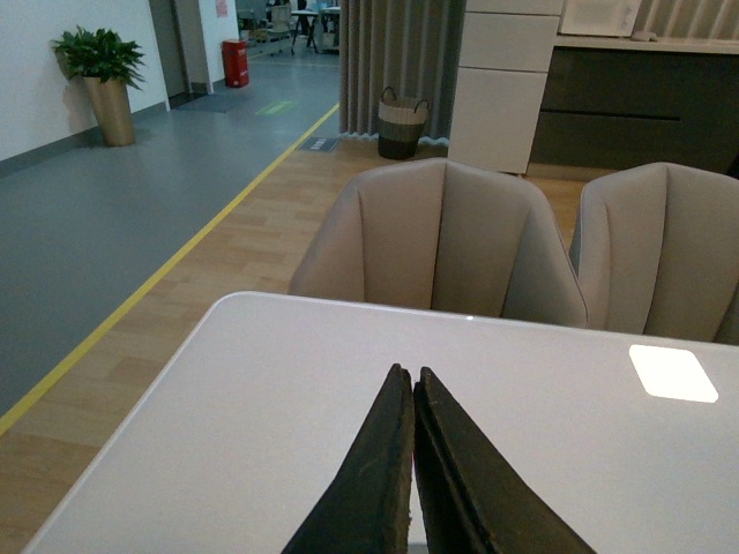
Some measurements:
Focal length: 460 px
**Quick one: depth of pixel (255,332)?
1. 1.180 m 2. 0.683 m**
2. 0.683 m

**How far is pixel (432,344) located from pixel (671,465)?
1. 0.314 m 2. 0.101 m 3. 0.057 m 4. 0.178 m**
1. 0.314 m

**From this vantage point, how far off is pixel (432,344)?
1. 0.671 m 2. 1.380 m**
1. 0.671 m

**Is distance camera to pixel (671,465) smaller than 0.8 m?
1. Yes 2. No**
1. Yes

